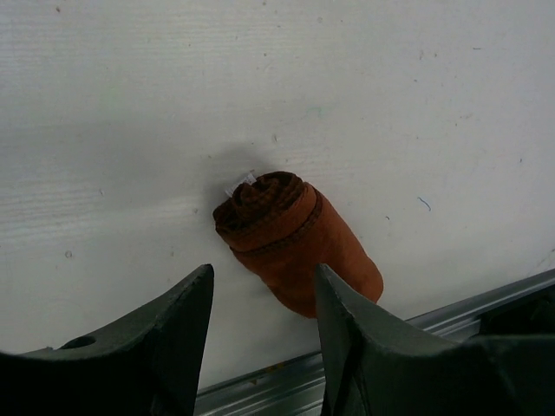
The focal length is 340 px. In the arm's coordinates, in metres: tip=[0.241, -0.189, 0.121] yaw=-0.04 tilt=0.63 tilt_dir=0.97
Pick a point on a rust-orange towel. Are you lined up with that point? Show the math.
Rust-orange towel: pixel (282, 229)
Where the gripper would land if lowered straight down: (222, 210)
Error right in the image ≈ 0.028 m
Error up in the image ≈ -0.006 m
Image right, in the arm's axes = (cos(yaw), sin(yaw)) = (cos(-0.04), sin(-0.04)) = (0.999, -0.040)
Image up, in the arm's axes = (-sin(yaw), cos(yaw)) = (0.040, 0.999)
Move = error right × image right + error up × image up = 0.028 × (0.999, -0.040) + (-0.006) × (0.040, 0.999) = (0.028, -0.007) m
Goal = tip + move = (0.241, -0.189) + (0.028, -0.007) = (0.269, -0.196) m
Length of the move = √(0.028² + (-0.007)²) = 0.029 m
Lined up (within 0.02 m)? 0.029 ≥ 0.02, so no
